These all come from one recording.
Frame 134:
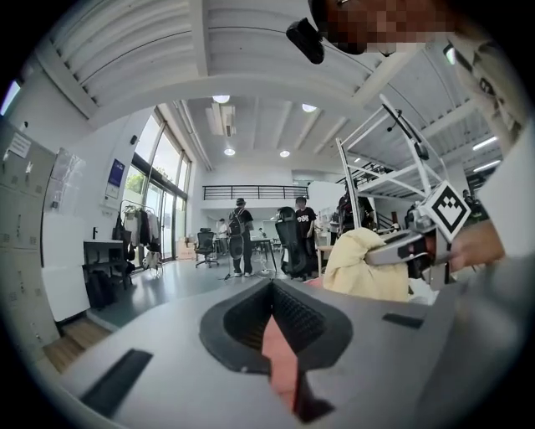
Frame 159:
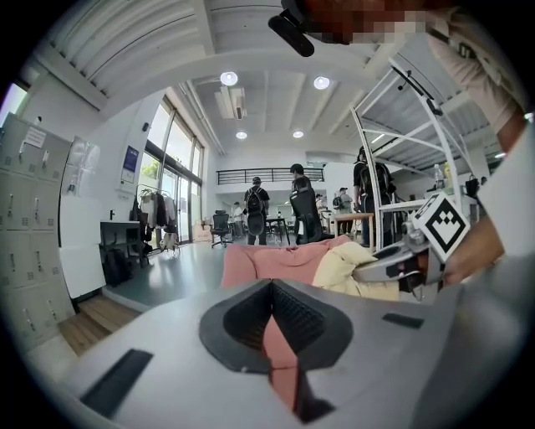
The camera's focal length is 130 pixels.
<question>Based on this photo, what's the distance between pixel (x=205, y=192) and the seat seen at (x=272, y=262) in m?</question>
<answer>5.53 metres</answer>
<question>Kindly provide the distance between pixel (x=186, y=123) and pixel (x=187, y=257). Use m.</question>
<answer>4.65 metres</answer>
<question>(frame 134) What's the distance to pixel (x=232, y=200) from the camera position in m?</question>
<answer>6.45 metres</answer>
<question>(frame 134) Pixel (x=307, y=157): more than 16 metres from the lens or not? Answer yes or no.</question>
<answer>no</answer>
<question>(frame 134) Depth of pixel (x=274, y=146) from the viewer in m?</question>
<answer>6.57 metres</answer>
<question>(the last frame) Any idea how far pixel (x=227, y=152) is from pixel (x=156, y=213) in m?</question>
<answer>5.53 metres</answer>
